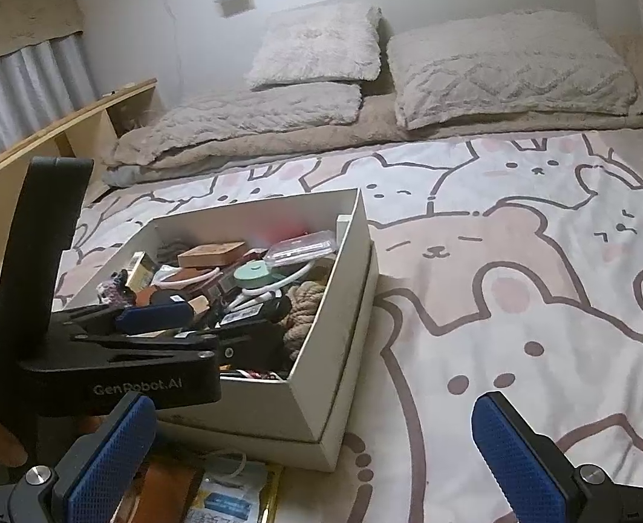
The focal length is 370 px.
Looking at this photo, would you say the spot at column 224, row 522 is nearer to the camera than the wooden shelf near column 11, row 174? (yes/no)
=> yes
